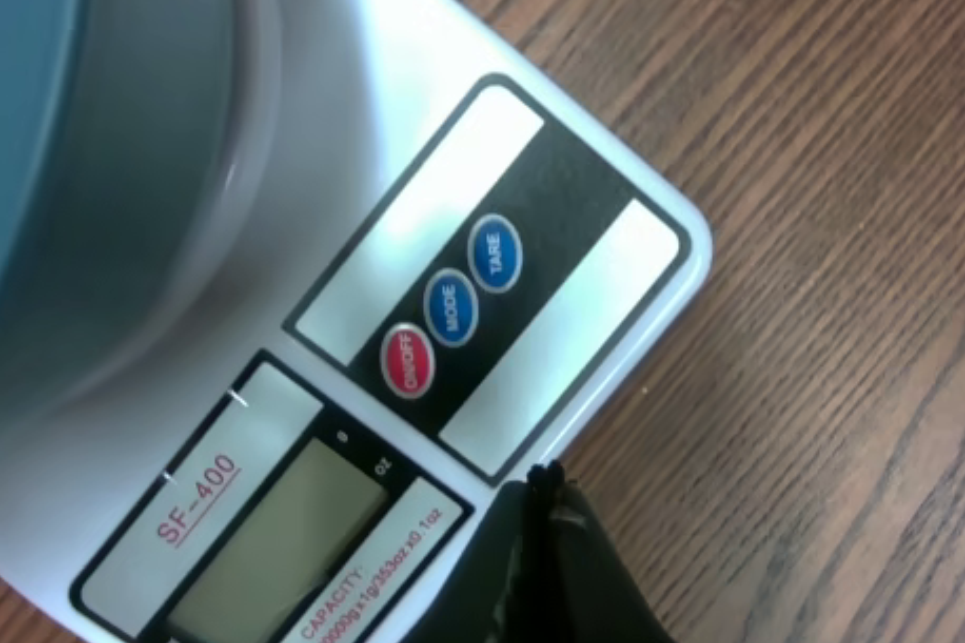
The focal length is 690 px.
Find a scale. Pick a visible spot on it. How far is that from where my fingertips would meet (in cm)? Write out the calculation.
Where the fingertips would meet: pixel (544, 518), depth ≈ 9.5 cm
Scale: pixel (232, 507), depth ≈ 14.0 cm
Ahead = object depth - fingertip depth = 14.0 - 9.5 = 4.5 cm
Right of the fingertips ≈ -6.5 cm
Down from the fingertips ≈ 1.4 cm
Total distance = √(ahead² + right² + down²) = √(4.5² + (-6.5)² + 1.4²) = 8.0 cm
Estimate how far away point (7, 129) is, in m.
0.06
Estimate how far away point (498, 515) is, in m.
0.08
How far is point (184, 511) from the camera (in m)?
0.14
